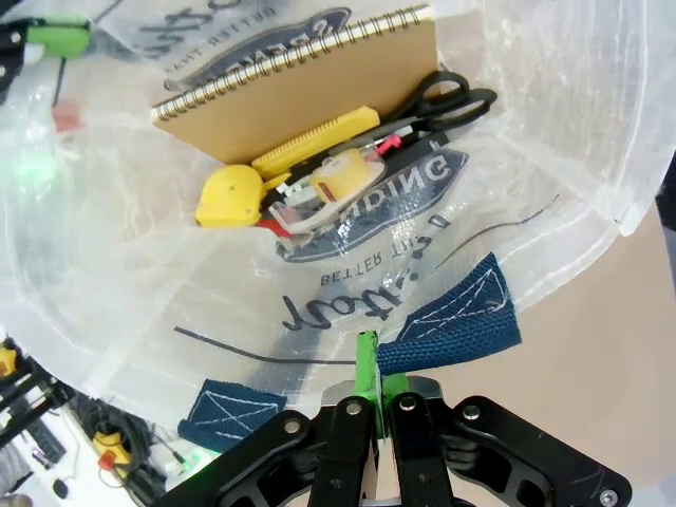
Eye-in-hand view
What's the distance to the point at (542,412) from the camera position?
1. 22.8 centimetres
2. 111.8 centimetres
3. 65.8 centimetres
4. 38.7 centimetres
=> 4
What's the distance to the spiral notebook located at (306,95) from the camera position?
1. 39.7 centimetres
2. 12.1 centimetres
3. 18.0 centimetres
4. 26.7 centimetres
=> 4
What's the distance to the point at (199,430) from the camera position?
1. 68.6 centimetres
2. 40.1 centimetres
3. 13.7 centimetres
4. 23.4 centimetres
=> 3
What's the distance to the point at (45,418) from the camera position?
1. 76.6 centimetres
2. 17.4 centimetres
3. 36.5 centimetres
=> 1
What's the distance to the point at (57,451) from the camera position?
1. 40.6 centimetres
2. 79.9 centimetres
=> 2
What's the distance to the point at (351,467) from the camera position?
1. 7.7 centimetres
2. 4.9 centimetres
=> 1
